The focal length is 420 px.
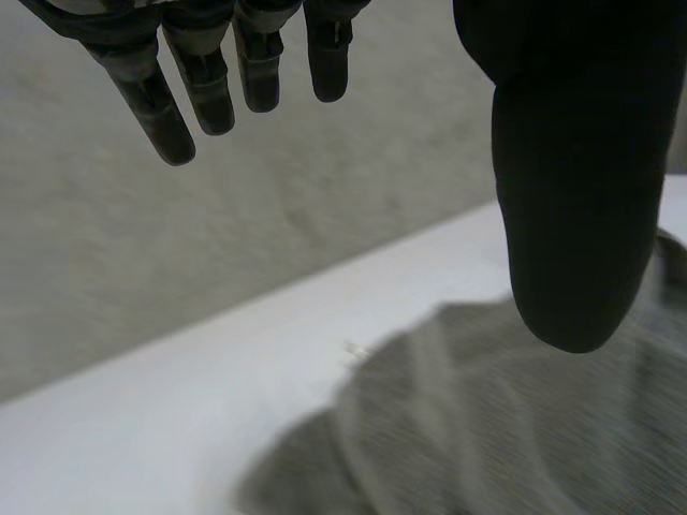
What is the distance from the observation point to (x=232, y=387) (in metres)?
0.472

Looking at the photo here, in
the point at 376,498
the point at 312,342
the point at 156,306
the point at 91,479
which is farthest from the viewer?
the point at 156,306

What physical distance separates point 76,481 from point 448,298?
0.444 meters

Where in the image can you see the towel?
(484, 429)

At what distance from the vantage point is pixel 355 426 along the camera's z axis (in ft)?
1.187

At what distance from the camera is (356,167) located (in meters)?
0.745

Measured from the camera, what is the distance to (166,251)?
0.648m

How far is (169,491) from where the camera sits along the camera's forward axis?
345mm

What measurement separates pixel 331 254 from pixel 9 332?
0.493 meters

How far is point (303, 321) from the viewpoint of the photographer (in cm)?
58.5

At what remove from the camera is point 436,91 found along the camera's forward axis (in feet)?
2.542

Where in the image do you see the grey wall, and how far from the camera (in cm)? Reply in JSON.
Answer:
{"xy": [215, 236], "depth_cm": 67.2}

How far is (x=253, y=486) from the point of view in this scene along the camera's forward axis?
0.327 m

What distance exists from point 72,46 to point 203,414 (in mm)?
502

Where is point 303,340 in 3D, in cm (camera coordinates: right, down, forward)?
(-5.2, 10.0, 53.2)

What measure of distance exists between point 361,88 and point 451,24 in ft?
0.717

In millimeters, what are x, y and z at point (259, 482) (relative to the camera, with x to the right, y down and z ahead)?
(-67, 175, 330)

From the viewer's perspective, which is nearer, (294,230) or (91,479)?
(91,479)

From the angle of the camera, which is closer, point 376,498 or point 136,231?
point 376,498
